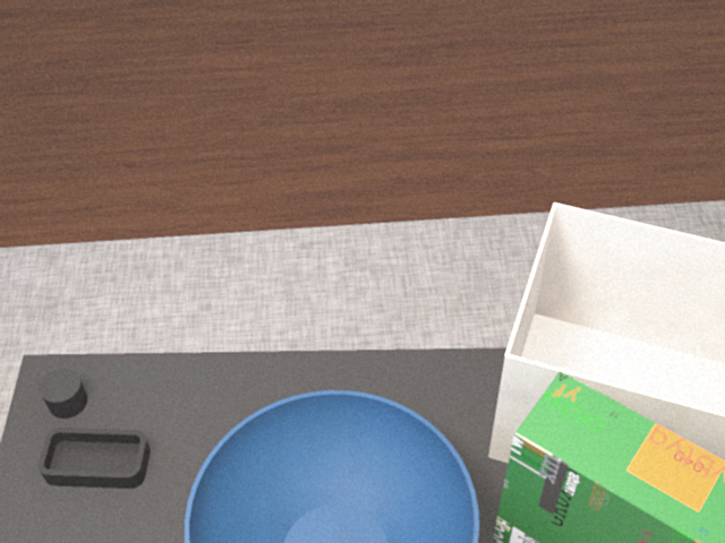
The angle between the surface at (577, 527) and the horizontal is 90 degrees.
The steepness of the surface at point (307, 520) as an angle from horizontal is 1 degree.
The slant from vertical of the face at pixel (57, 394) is 90 degrees.
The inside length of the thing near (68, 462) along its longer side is 2.5 inches.
